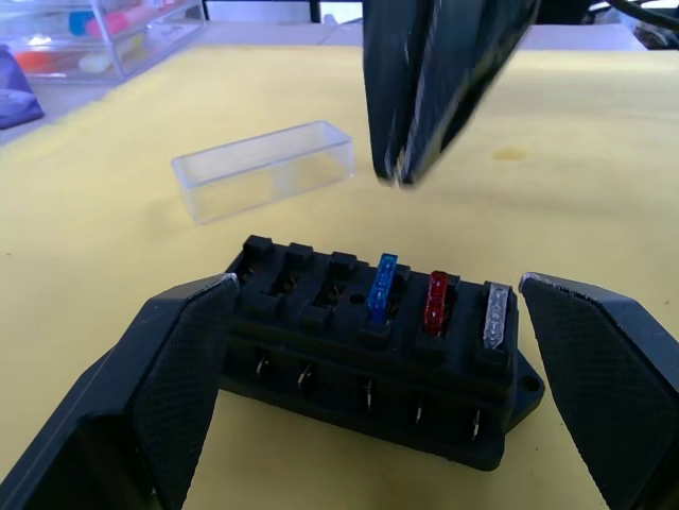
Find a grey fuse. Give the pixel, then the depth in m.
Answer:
[495, 315], 0.109 m

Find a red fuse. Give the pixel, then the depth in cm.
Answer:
(435,303), 11.5 cm

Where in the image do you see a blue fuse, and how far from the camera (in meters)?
(384, 288), 0.121 meters

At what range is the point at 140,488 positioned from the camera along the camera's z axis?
0.061 m

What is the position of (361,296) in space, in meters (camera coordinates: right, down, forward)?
(0.008, 0.013, 0.125)

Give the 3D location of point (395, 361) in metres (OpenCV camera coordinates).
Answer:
(0.016, 0.028, 0.108)

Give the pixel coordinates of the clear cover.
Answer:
[263, 169]

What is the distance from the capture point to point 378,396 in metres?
0.114

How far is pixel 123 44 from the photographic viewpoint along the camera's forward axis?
45.7 cm

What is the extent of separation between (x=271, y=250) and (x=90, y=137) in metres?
0.237

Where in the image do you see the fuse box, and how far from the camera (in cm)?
(373, 352), 11.0 cm

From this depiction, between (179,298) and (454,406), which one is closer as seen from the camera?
(179,298)

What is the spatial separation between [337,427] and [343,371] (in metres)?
0.024

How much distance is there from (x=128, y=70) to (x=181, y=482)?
0.506 metres

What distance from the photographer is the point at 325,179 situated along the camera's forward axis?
0.230 m

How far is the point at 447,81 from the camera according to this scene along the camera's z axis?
0.076 metres

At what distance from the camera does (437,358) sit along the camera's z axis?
0.347 feet

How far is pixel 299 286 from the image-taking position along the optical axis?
0.130 metres

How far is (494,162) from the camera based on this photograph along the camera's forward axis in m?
0.240

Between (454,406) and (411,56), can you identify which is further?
(454,406)

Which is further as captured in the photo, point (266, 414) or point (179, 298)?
point (266, 414)

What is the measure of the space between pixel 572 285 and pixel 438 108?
4.5 cm
